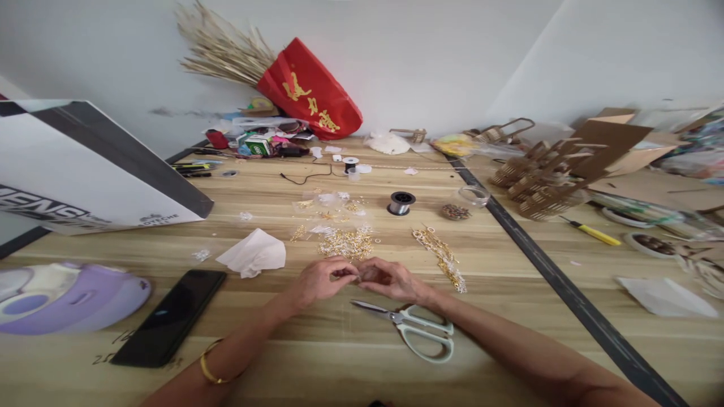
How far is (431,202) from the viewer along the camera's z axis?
549 millimetres

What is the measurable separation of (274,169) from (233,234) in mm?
364

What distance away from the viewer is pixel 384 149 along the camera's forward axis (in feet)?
2.74

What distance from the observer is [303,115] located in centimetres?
79.2

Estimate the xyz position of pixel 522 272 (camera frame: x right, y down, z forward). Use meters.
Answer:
(0.366, 0.188, 0.382)

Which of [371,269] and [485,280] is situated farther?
[485,280]

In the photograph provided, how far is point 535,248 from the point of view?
0.43 metres

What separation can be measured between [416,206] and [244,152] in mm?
746

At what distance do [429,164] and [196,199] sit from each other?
817 mm

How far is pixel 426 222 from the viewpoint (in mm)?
486

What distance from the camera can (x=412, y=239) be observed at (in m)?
0.44

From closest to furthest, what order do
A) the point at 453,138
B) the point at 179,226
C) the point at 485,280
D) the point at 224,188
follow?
1. the point at 485,280
2. the point at 179,226
3. the point at 224,188
4. the point at 453,138

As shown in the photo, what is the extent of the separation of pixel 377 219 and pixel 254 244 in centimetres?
30.6

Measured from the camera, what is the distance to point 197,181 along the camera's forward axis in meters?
0.60

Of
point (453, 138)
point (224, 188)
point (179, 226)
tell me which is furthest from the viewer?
point (453, 138)

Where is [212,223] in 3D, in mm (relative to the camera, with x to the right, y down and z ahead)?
(-379, 60, 468)

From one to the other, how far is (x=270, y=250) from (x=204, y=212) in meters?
0.28

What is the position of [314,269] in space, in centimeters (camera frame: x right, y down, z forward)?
(-6.1, 12.7, 26.7)

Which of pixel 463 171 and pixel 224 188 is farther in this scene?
pixel 463 171

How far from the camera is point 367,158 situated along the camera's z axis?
2.485ft

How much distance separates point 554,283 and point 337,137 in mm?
1026

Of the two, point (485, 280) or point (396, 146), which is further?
point (396, 146)

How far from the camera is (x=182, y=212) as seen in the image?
426mm
